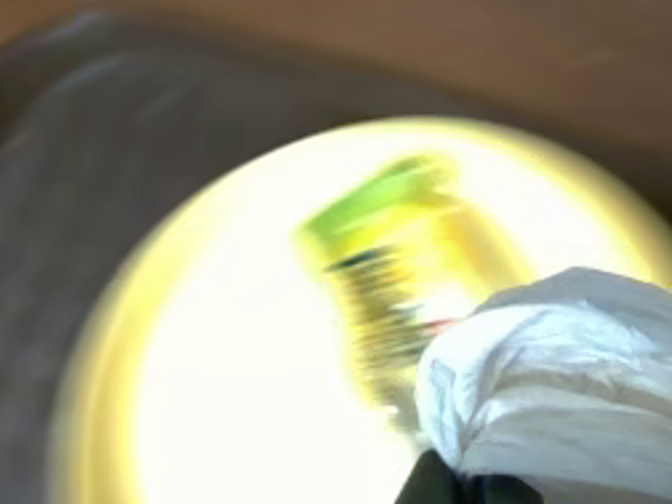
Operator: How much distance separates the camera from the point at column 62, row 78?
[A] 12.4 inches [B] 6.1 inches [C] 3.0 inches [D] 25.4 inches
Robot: A
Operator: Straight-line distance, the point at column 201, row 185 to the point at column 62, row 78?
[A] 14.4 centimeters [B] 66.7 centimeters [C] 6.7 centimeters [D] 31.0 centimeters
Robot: C
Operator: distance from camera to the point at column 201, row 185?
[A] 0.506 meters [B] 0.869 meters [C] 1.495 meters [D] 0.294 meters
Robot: D
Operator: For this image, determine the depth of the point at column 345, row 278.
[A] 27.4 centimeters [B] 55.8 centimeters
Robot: A
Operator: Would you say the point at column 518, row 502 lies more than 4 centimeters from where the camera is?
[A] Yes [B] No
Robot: A
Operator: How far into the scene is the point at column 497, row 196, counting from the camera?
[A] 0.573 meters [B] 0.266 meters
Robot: B
